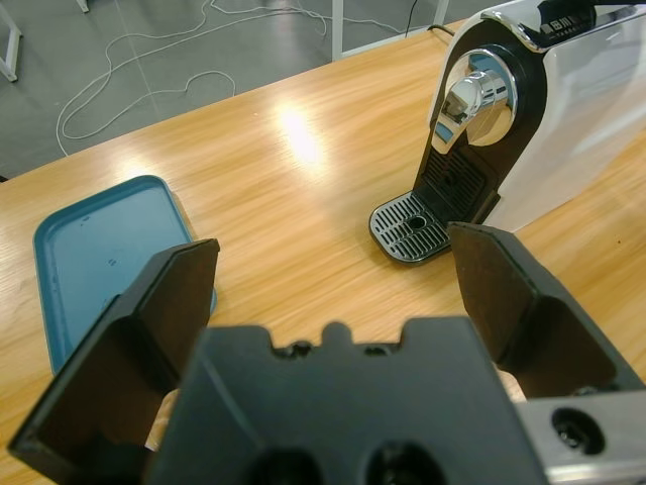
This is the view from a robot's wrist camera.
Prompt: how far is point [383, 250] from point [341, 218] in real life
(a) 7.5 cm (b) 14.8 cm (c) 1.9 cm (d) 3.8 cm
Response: a

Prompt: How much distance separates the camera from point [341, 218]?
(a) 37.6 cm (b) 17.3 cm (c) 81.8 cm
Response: a

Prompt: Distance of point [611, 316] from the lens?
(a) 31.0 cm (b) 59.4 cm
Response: a

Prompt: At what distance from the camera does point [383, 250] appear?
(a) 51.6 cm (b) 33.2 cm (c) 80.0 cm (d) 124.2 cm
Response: b

